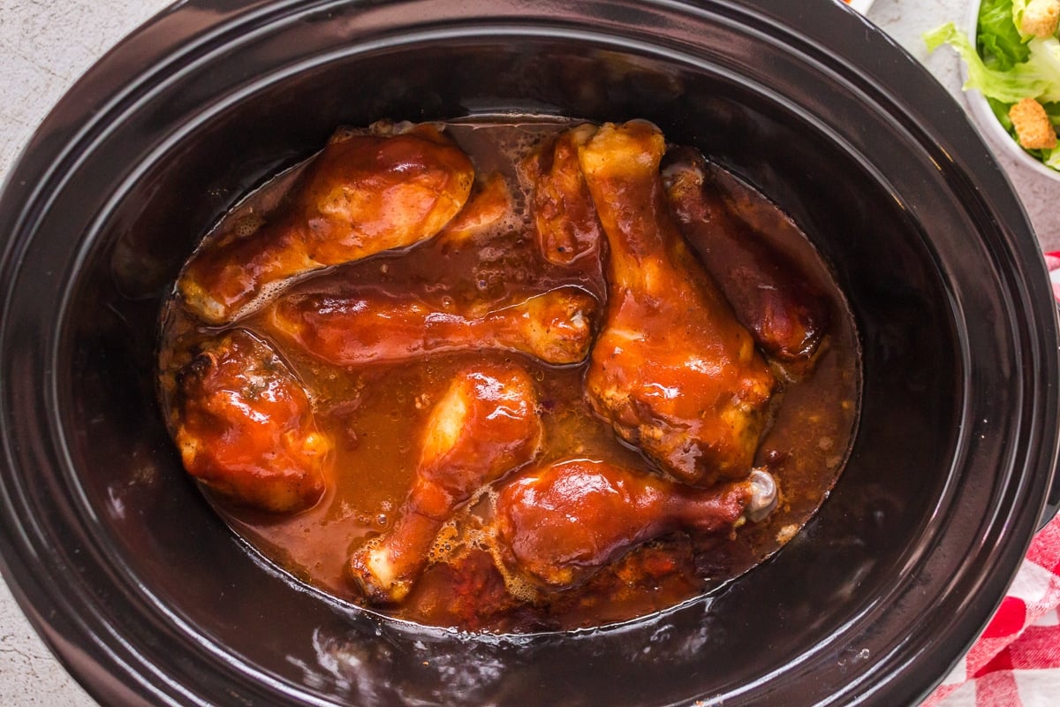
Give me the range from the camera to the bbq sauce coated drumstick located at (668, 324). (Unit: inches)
18.8
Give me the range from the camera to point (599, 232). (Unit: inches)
19.4
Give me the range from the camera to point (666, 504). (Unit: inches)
19.4
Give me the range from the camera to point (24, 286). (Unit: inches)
17.2
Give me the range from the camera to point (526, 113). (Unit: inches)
19.8
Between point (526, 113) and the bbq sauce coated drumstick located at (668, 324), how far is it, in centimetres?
9.6
